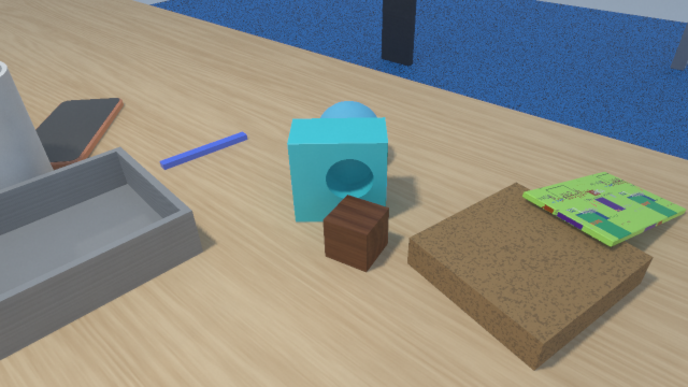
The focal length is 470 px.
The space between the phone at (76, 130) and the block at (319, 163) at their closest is 21 cm.
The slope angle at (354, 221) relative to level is 0°.
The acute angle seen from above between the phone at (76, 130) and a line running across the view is 85°.
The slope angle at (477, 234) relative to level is 0°.
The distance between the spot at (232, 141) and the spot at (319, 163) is 16 cm.
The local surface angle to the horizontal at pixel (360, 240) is 90°.
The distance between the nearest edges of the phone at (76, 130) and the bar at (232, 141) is 7 cm.
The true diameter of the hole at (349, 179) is 3 cm.
